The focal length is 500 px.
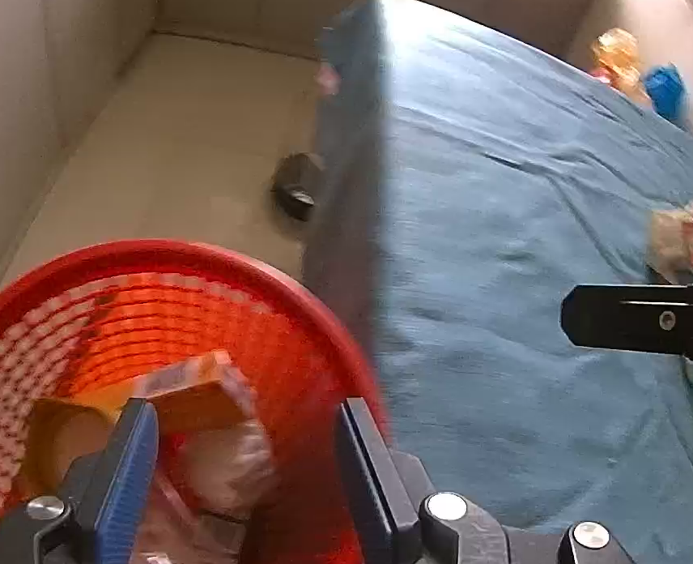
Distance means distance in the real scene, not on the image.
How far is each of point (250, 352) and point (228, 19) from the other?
1623 millimetres

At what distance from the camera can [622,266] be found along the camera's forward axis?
14.20 inches

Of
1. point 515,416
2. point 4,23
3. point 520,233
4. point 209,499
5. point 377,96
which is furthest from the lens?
point 4,23

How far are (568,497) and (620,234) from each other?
24.4cm

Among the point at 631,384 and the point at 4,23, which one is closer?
the point at 631,384

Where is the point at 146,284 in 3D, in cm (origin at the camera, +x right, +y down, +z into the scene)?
(-10.5, 0.1, 24.7)

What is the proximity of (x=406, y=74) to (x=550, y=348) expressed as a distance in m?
0.262

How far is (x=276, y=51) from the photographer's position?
5.415 ft

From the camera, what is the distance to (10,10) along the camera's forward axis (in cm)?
63.8

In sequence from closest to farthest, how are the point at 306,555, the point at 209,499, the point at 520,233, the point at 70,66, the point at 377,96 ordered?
the point at 306,555
the point at 209,499
the point at 520,233
the point at 377,96
the point at 70,66

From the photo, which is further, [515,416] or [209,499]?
[209,499]

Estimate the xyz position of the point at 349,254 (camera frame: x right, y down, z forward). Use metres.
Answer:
(0.002, -0.019, 0.333)

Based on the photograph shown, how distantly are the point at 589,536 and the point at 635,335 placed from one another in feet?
0.233

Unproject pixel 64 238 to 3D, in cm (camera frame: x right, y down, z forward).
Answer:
(-64.4, -10.2, 101.0)

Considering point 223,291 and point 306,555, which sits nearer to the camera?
point 306,555

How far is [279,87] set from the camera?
1.541 m

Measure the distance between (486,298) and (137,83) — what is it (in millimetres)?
1450

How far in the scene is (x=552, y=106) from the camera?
47.7 cm

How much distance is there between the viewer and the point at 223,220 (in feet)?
3.873

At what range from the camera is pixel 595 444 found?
0.258 metres

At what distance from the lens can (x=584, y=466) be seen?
0.247 meters

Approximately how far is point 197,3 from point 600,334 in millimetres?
1766

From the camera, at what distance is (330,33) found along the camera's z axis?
640mm
